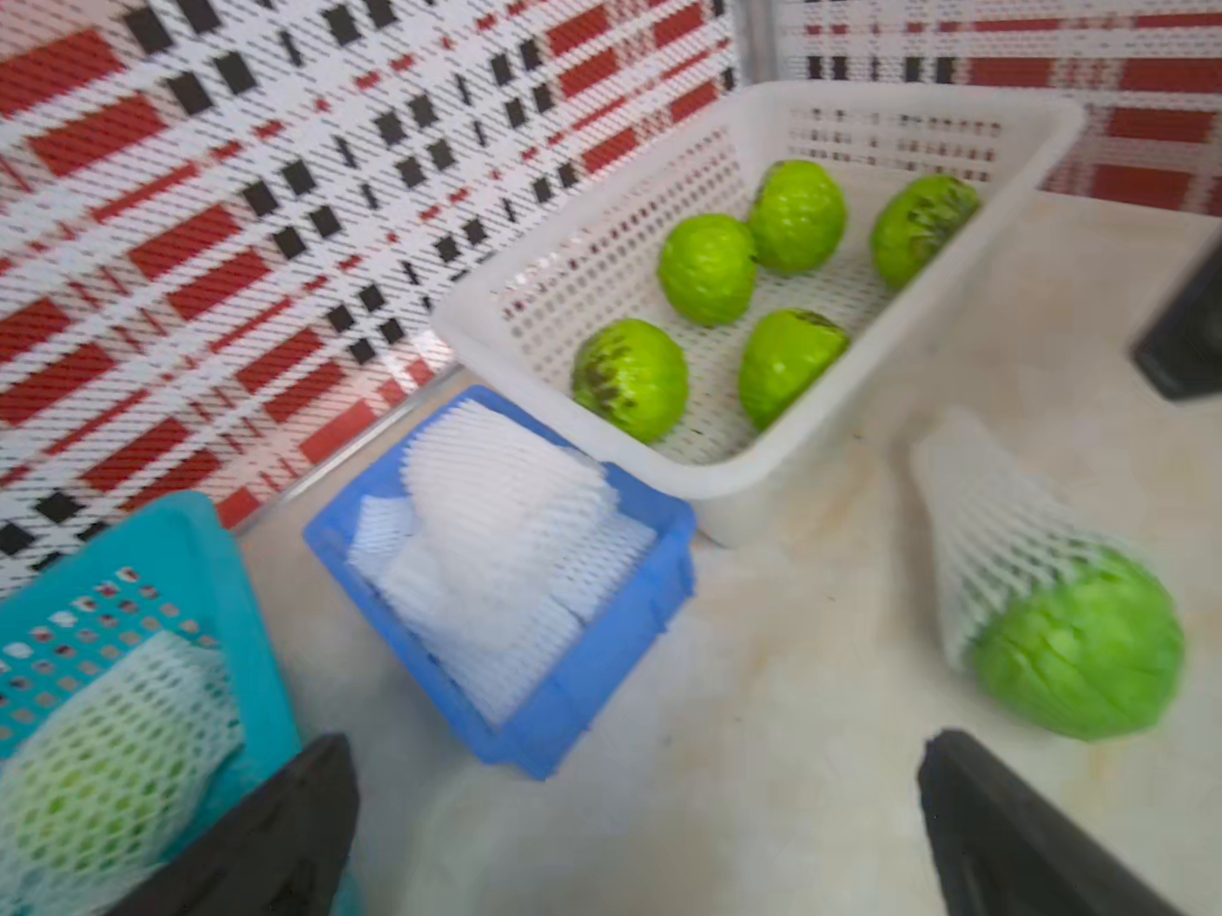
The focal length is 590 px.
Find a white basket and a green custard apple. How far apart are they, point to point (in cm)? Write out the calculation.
White basket: pixel (573, 278), depth ≈ 43.2 cm
Green custard apple: pixel (631, 365), depth ≈ 33.6 cm
Offset across the image ≈ 8.3 cm
Depth offset = 43.2 - 33.6 = 9.6 cm
Total distance = sqrt(offset across the image^2 + depth offset^2) = sqrt(8.3^2 + 9.6^2) = 12.7 cm
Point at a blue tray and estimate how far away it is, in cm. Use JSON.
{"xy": [538, 734], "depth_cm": 24.4}
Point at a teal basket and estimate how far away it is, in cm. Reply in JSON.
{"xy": [168, 545], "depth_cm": 30.7}
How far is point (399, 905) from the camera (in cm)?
25.0
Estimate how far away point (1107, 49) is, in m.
0.446
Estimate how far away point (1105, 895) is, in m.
0.063
